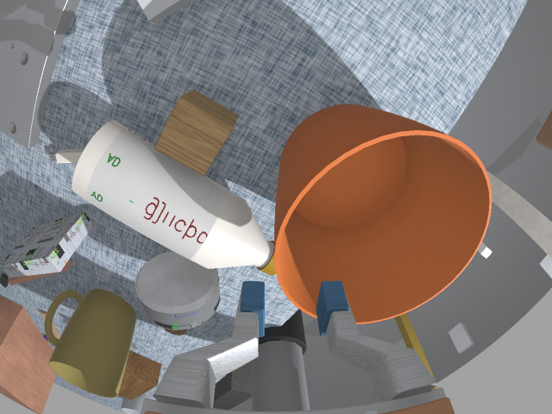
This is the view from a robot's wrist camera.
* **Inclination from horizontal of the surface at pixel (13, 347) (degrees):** 90
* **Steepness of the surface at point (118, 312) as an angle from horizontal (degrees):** 85
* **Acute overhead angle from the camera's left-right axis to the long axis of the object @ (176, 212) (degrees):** 37
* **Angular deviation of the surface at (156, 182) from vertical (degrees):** 43
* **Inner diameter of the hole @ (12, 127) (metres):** 0.013
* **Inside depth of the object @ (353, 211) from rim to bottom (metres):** 0.109
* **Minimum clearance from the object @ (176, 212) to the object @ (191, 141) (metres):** 0.005
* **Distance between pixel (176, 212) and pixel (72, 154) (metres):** 0.137
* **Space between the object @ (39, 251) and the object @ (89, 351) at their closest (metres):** 0.054
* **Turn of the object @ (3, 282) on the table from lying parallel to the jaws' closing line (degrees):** 43
